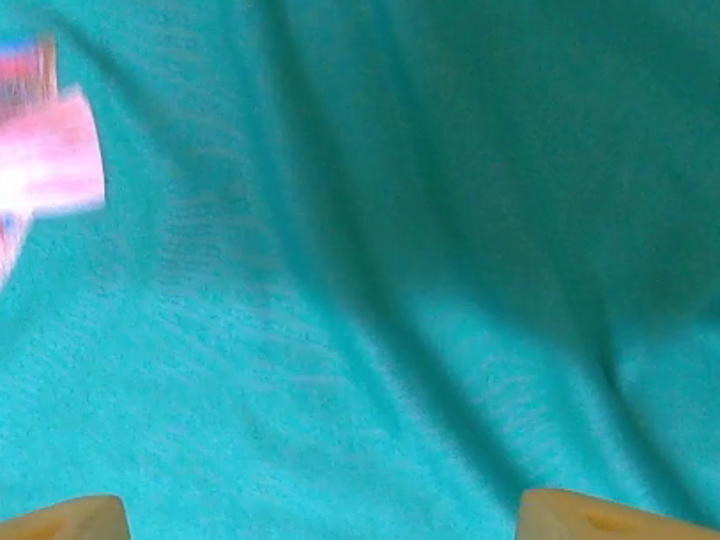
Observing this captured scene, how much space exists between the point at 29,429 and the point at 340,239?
0.283 feet

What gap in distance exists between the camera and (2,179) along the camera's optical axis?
0.500 ft

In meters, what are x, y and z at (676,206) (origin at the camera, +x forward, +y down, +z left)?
(0.141, -0.013, -0.063)

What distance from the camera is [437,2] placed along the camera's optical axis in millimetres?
140

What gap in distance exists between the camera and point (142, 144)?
0.487ft

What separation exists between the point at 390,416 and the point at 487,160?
0.058 m

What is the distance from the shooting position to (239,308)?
15.0cm

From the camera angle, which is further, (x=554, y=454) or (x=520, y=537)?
(x=554, y=454)

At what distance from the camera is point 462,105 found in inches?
5.60

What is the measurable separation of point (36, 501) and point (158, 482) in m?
0.032

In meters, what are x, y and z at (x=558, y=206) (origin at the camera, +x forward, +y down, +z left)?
(0.143, -0.013, -0.040)

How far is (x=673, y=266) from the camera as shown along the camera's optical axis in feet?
0.466

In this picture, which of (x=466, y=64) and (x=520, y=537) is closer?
(x=520, y=537)

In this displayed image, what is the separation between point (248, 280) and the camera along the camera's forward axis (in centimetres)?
14.9

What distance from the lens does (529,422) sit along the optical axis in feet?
0.483

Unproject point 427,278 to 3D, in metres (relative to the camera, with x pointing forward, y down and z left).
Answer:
(0.147, 0.002, -0.014)

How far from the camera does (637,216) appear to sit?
0.142 m

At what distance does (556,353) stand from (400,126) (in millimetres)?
57

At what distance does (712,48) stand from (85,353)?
14.6 centimetres

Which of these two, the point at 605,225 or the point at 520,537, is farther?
the point at 605,225
